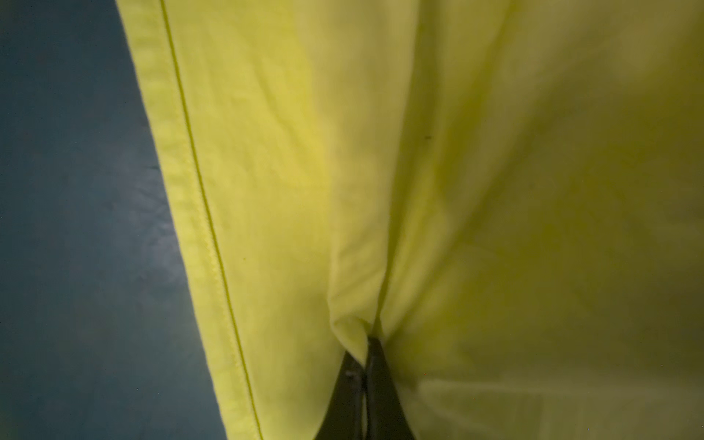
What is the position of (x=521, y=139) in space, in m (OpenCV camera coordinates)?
(0.059, -0.026, 0.087)

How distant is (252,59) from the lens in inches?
2.95

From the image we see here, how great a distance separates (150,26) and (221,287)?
0.079m

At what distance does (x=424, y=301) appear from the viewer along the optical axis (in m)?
0.092

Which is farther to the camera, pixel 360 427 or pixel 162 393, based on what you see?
pixel 162 393

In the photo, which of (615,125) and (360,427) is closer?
(360,427)

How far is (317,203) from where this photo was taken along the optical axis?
8.4 cm

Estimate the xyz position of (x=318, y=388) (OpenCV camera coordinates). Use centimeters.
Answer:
(-1.4, 5.9, 9.2)

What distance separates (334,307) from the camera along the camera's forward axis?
0.288 feet

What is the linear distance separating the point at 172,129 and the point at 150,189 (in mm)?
22

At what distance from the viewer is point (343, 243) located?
85mm

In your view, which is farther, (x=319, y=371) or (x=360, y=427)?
(x=319, y=371)

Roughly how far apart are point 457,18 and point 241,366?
0.437 ft

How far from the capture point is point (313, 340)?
0.090 m

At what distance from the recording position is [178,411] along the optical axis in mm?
95

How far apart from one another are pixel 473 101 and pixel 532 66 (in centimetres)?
2.4

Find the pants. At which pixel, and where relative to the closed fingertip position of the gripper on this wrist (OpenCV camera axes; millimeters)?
(286, 171), offset (-28, -65, -13)

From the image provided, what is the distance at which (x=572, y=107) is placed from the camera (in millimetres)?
88
